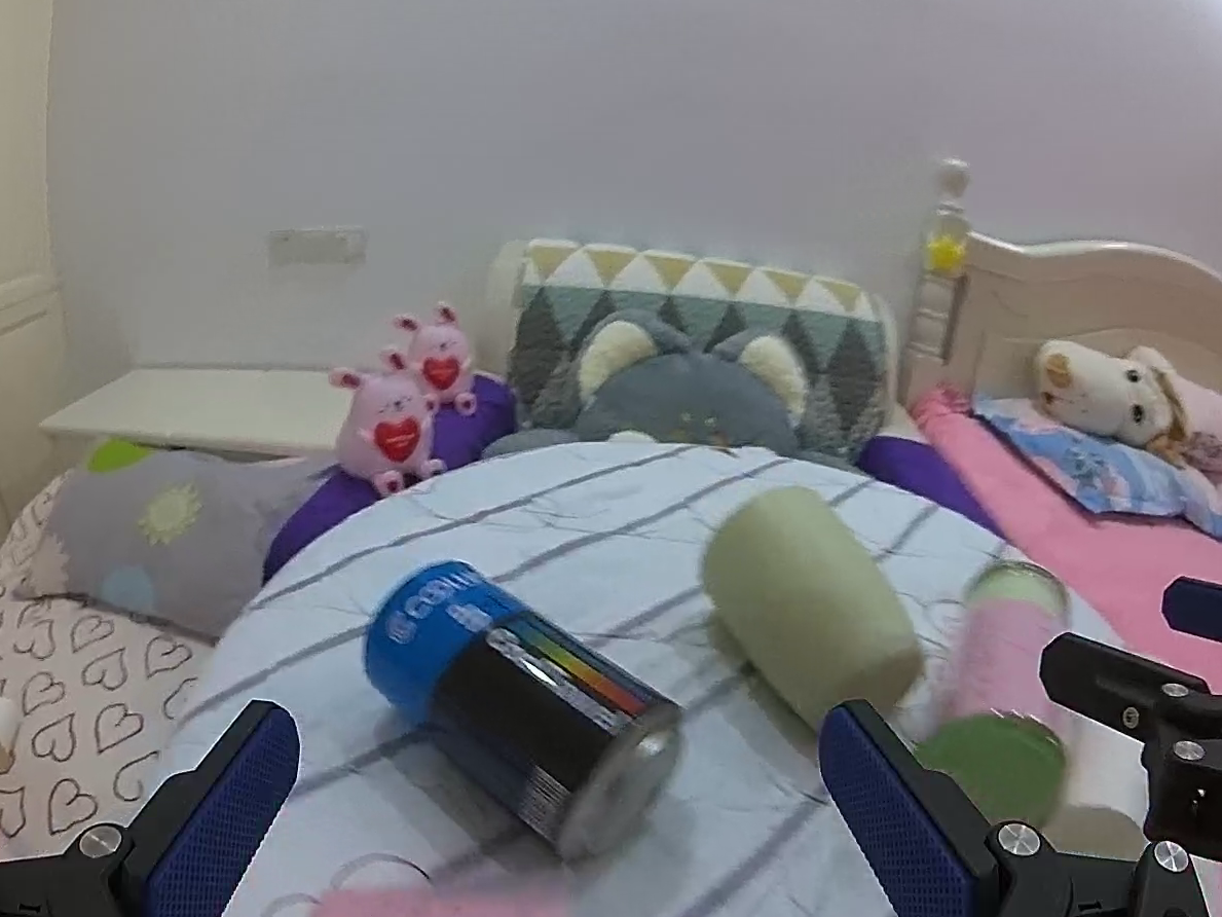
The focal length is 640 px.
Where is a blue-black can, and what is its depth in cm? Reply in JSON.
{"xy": [577, 744], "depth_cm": 17.7}
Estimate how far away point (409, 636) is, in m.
0.217
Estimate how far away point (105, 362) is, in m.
1.423
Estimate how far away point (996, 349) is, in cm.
103.3
